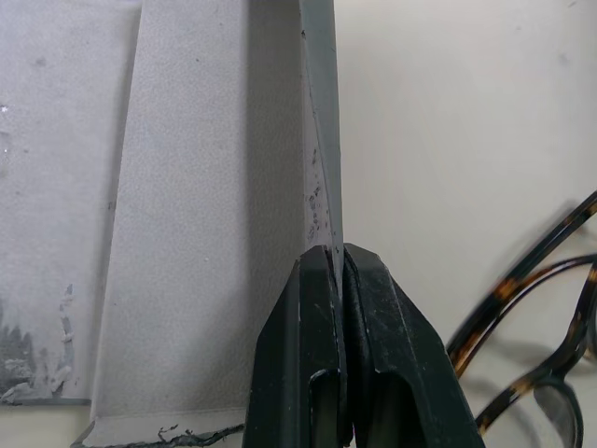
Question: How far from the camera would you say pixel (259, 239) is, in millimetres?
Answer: ~116 millimetres

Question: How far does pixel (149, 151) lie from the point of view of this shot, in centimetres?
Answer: ~12.6 centimetres

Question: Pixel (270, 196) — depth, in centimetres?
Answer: ~12.2 centimetres

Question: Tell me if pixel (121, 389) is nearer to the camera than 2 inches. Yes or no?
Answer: no

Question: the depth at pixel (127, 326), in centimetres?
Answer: ~10.4 centimetres

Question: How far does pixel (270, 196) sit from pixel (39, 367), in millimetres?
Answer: ~85 millimetres

